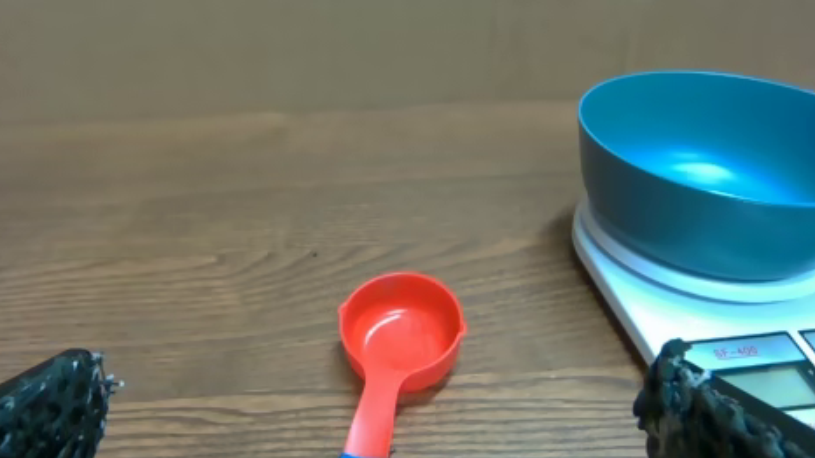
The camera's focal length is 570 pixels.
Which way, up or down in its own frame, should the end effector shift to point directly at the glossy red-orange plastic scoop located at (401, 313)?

Down.

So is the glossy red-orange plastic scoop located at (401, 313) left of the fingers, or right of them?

Right.

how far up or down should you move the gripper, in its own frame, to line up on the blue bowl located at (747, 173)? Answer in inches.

Down: 3.6 in.

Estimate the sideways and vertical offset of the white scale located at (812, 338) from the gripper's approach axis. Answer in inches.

Right: 8.7 in and down: 5.0 in.

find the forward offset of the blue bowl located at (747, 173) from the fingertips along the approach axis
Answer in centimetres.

27.5 cm.

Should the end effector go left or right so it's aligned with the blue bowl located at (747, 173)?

Right.

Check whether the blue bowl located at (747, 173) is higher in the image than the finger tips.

Yes.

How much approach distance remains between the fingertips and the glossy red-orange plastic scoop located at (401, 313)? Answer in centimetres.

18.6 cm.

